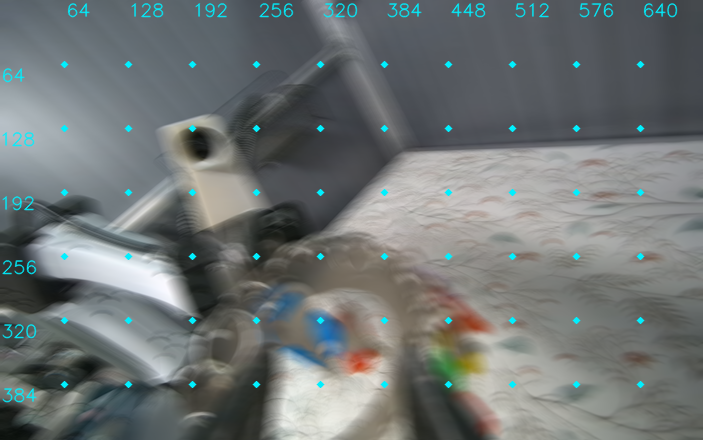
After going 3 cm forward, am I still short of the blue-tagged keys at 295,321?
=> no
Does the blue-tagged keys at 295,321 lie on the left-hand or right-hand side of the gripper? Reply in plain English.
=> Looks like left.
